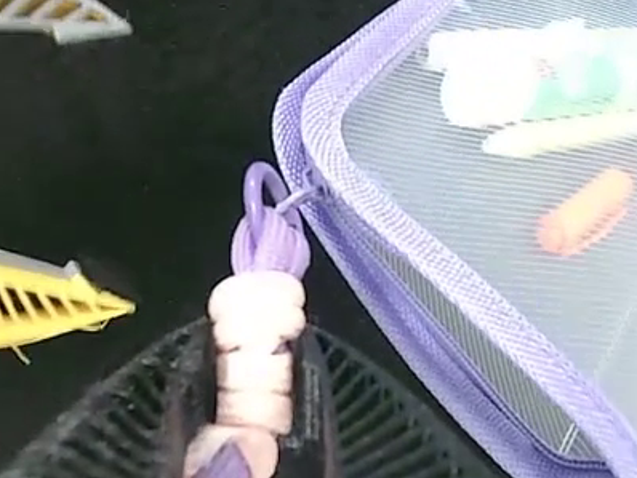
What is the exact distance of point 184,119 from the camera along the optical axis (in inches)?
10.62

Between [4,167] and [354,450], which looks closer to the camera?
[354,450]

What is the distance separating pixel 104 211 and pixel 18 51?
0.212ft

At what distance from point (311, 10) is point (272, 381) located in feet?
0.611

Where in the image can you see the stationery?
(560,75)

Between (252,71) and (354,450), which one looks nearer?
(354,450)

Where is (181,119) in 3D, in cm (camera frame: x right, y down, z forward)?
(-5.1, -4.5, 26.9)

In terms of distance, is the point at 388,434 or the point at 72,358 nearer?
the point at 388,434

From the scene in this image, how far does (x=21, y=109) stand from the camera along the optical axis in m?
0.261

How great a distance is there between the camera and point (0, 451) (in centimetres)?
26.4

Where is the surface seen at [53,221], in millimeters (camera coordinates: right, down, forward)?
(-97, -6, 264)

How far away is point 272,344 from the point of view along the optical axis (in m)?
0.126

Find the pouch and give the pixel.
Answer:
(532, 173)

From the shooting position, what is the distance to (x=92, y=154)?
10.45 inches

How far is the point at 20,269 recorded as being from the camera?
0.460ft

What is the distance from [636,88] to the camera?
286 mm

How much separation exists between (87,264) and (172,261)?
0.031 m

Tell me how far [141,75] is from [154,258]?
2.66 inches

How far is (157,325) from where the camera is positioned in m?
0.271
